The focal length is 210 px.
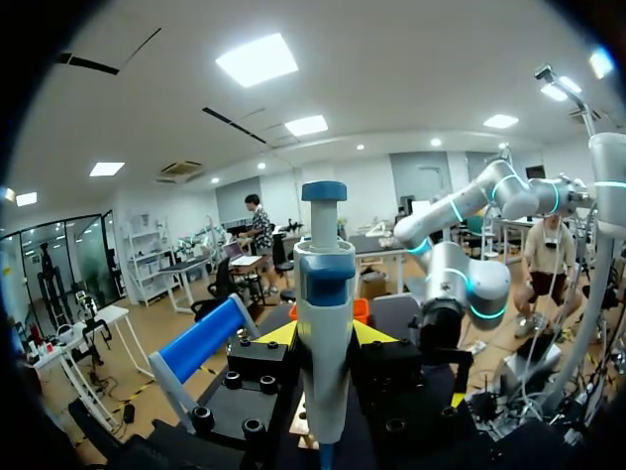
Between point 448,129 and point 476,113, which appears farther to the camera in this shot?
point 448,129

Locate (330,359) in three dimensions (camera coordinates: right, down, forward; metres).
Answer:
(0.006, 0.049, 0.073)

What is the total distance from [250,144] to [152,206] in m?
2.827

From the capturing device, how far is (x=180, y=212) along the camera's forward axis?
4832 mm

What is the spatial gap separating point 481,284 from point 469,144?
5.620m

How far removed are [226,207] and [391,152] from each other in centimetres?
501.5

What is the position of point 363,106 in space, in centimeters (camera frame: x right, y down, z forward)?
(69.4, -186.7, 257.6)

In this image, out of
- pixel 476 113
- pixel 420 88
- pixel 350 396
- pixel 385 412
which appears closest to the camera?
pixel 385 412

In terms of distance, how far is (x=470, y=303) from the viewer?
32.3 cm

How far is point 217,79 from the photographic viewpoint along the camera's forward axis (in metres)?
1.452

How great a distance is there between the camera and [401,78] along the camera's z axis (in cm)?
178.7

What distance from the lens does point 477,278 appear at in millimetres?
322

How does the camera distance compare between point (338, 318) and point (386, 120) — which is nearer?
point (338, 318)

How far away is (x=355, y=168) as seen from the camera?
5.249 m

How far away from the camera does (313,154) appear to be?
4595 millimetres

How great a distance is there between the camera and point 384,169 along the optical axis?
5.147 m

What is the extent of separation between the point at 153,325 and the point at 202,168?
3.289 m

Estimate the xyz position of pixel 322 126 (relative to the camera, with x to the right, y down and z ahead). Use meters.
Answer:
(0.138, -1.812, 3.179)

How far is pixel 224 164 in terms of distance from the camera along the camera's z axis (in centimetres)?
416.4

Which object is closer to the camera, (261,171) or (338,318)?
(338,318)

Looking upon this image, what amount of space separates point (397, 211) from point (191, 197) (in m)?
5.768

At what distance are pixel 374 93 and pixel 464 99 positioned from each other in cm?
141.8

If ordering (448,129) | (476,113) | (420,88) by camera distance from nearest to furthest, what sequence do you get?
(420,88), (476,113), (448,129)
